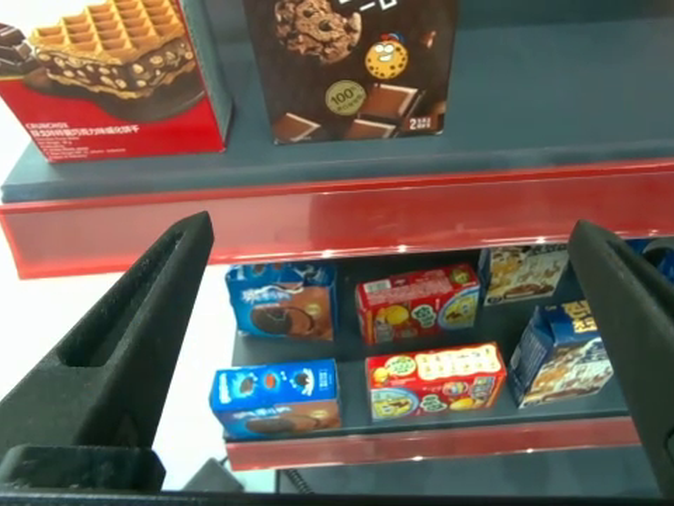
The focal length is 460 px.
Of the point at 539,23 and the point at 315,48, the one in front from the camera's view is the point at 315,48.
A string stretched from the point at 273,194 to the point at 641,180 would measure seventeen centimetres.
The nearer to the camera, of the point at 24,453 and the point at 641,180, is the point at 24,453.
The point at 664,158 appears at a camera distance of twenty-one centimetres.
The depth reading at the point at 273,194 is twenty-one centimetres.
